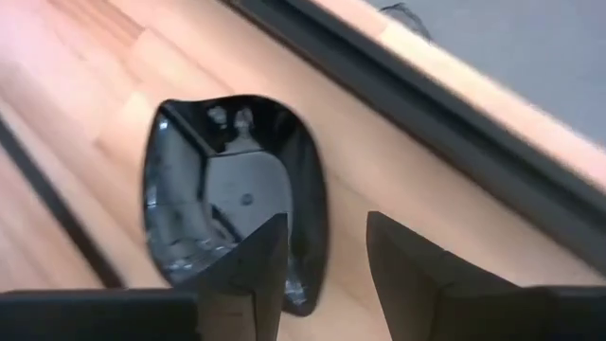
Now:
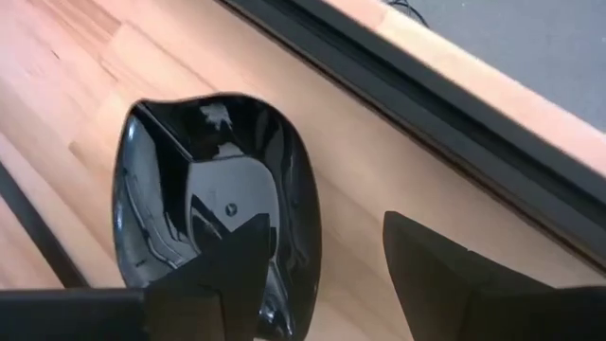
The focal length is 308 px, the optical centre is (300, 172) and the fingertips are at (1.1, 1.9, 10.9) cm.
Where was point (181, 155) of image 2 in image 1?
[203, 150]
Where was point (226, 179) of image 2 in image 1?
[243, 172]
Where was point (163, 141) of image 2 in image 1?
[188, 137]
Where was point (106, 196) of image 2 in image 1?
[132, 188]
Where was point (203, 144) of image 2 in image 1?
[222, 140]
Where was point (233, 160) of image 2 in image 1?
[250, 155]
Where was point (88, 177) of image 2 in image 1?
[114, 171]
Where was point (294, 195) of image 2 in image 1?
[307, 188]
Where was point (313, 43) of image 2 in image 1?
[326, 53]
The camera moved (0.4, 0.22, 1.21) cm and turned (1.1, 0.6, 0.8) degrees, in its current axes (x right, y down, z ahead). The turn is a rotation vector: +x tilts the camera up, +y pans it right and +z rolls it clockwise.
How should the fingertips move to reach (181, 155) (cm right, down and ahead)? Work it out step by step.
Same point in image 1: (203, 150)
Lens distortion: small
With the camera's turn undone = (203, 150) rotated by (-1.1, -0.6, -0.8) degrees = (199, 157)
Parallax in x = 199 − 181 = 18 px
Pixels from centre = 199 − 300 = -101 px
Depth = (focal length × move right − pixels from centre × move ahead) / parallax = (308 × 0.4 − (-101) × 1.21) / 18 = (123.2 − (-122.21)) / 18 = 245.41 / 18 = 13.6 cm
Right of the camera = (x − centre x) × depth / focal length = (181 − 300) × 13.6 / 308 = -5.3 cm
Down from the camera = (y − centre y) × depth / focal length = (155 − 172) × 13.6 / 308 = -0.8 cm
From the fingertips = (right, down, depth) − fingertips = (-5.3, -0.8, 13.6) − (1.1, 1.9, 10.9) = (-6.4, -2.7, 2.7) cm
Between the fingers? no
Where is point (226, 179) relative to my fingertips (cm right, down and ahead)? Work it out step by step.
Same point in image 1: (243, 172)
Lens distortion: small
With the camera's turn undone = (243, 172) rotated by (-1.1, -0.6, -0.8) degrees = (240, 179)
Parallax in x = 240 − 226 = 14 px
Pixels from centre = 240 − 300 = -60 px
Depth = (focal length × move right − pixels from centre × move ahead) / parallax = (308 × 0.4 − (-60) × 1.21) / 14 = (123.2 − (-72.6)) / 14 = 195.8 / 14 = 14.0 cm
Right of the camera = (x − centre x) × depth / focal length = (226 − 300) × 14.0 / 308 = -3.4 cm
Down from the camera = (y − centre y) × depth / focal length = (179 − 172) × 14.0 / 308 = 0.3 cm
From the fingertips = (right, down, depth) − fingertips = (-3.4, 0.3, 14.0) − (1.1, 1.9, 10.9) = (-4.5, -1.6, 3.1) cm
Between the fingers? no
